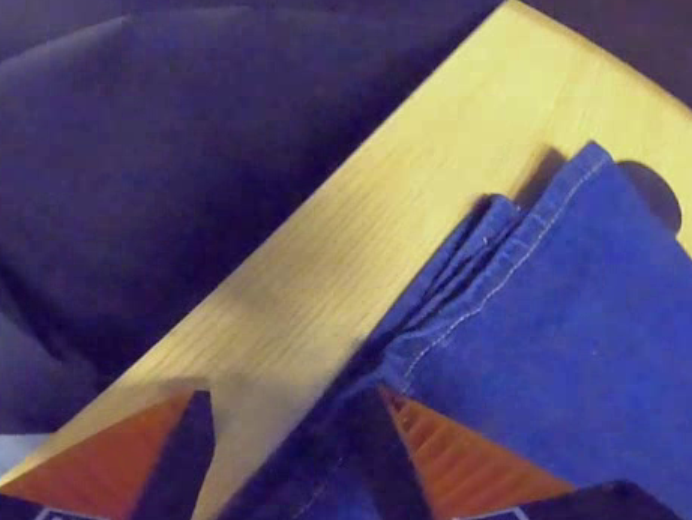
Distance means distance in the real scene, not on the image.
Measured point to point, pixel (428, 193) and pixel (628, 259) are 0.115 m apart.
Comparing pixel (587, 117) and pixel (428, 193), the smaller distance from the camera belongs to pixel (428, 193).
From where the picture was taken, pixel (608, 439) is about 0.184 m away.
